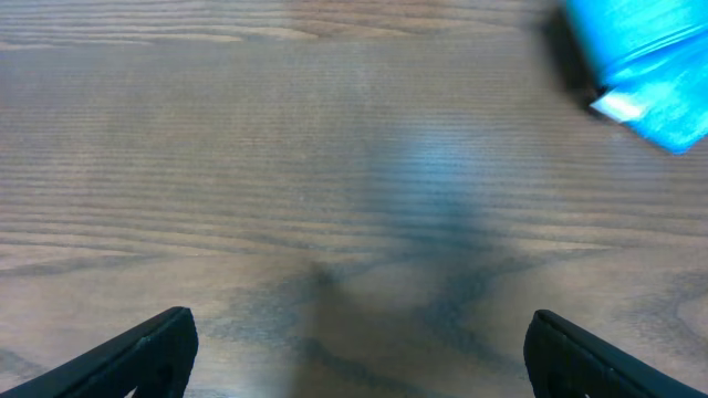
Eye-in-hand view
Prompt: Could you work out the full three-part move from my fingertips to the blue cloth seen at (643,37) in metres? Number only. Use signs: + is right and up and forward.
Response: (0.162, 0.066, 0.149)

